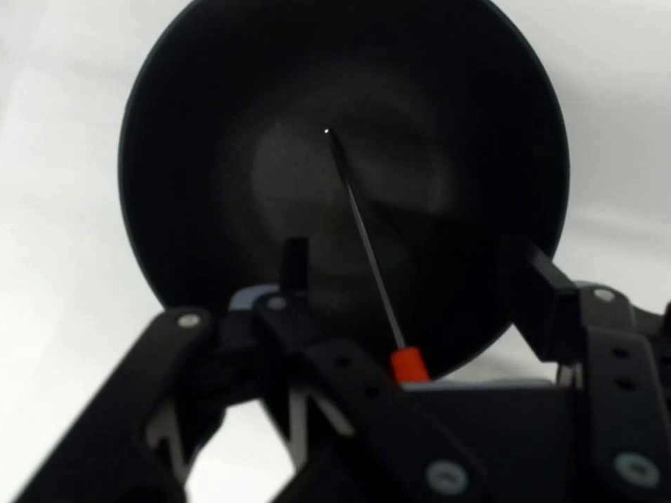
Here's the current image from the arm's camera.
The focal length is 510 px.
* **the spot at (272, 67) observed depth (inches):** 10
* **the spot at (476, 55) distance from lens (inches):** 9
* **the spot at (405, 107) distance from lens (inches):** 10
* **camera depth of the spot at (195, 165) (inches):** 10
* **front-most of the spot at (110, 429), the spot at (326, 114):** spot at (110, 429)
* **measured depth of the spot at (95, 24) (inches):** 12
